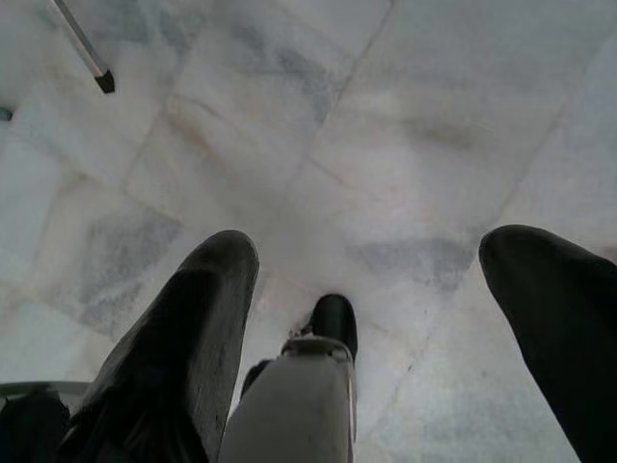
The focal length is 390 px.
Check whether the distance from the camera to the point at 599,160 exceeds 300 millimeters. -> Yes
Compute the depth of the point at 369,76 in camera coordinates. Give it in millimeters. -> Its depth is about 644 millimeters.
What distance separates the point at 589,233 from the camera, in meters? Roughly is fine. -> About 0.59 meters from the camera.
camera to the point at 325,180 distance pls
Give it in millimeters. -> The camera is 649 millimeters from the point at 325,180.
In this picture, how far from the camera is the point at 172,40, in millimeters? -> 692 millimeters or so.
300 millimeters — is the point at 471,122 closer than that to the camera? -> No
